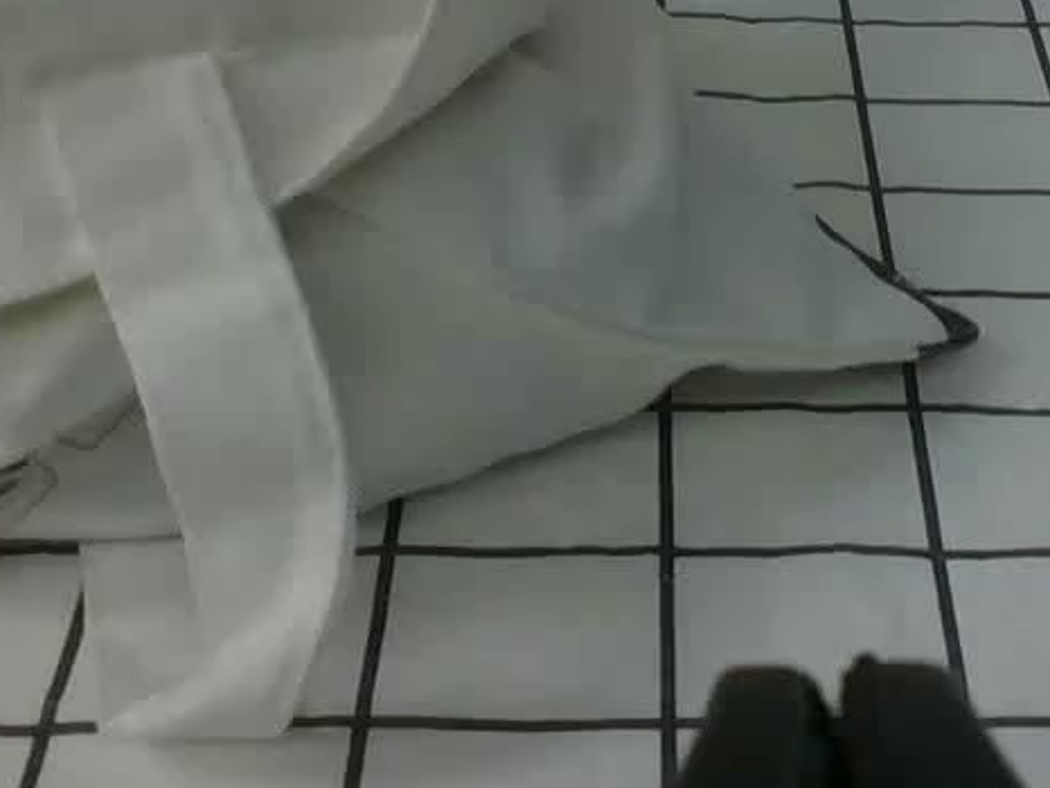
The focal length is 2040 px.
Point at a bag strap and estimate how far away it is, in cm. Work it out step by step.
Location: (210, 629)
Edge pixels: (179, 56), (233, 734)
Apparent size = √((233 − 179)² + (734 − 56)²) = 680 px
Physical size ≈ 10.6 cm
Depth = focal length × physical size / apparent size = 2040 × 10.6 / 680 = 31.8 cm
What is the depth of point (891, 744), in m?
0.10
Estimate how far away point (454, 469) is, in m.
0.37
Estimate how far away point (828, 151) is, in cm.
48.7
